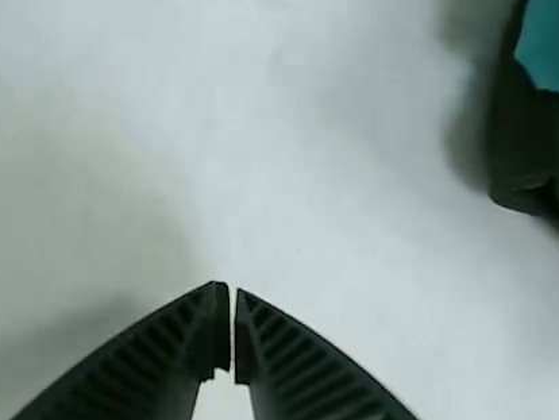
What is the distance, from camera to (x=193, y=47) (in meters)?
0.142

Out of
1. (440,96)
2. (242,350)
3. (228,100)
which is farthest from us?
(440,96)

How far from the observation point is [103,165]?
0.132 metres

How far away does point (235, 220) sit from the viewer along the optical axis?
0.143m

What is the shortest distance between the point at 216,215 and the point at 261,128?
0.024 meters

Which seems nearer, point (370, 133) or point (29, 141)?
point (29, 141)

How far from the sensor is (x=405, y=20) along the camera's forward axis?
166 mm

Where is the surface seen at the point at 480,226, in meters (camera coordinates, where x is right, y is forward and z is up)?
(0.056, 0.171, -0.005)

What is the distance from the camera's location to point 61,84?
5.12 inches

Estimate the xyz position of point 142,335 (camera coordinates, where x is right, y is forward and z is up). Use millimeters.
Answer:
(-25, 110, -23)

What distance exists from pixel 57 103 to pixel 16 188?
0.020m

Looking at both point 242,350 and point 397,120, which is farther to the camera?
point 397,120

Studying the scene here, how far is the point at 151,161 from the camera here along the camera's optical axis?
0.137 m

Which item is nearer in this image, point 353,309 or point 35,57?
point 35,57

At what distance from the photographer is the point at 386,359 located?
0.156m

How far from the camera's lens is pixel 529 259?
0.177 metres

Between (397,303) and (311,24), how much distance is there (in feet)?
0.245

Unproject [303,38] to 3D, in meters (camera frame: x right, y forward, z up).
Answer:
(0.006, 0.154, 0.043)

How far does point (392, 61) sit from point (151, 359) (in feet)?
0.337

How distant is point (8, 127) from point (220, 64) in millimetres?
50

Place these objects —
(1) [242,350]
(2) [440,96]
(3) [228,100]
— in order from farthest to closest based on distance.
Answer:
1. (2) [440,96]
2. (3) [228,100]
3. (1) [242,350]

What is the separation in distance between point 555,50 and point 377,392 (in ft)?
0.313

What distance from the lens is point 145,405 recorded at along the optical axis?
9.3 centimetres
